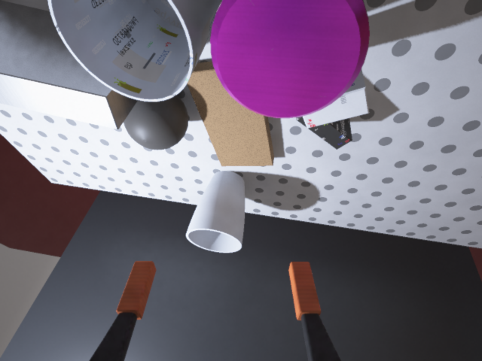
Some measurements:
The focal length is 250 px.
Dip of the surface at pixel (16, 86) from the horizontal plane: 0 deg
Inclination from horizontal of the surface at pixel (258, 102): 0 deg
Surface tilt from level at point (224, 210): 85 deg
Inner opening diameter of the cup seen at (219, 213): 71 mm
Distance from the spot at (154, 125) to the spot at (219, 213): 137 mm
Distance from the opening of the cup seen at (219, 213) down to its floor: 96 mm
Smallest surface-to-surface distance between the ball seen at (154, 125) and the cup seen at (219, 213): 92 mm
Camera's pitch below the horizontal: 35 deg
